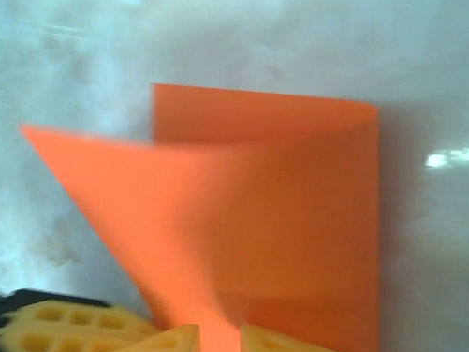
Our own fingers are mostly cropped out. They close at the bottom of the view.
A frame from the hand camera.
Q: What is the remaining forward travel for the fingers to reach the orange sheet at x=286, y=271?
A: 1.0 centimeters
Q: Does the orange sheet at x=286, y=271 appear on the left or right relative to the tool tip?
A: Right
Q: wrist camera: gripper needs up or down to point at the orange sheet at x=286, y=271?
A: Up
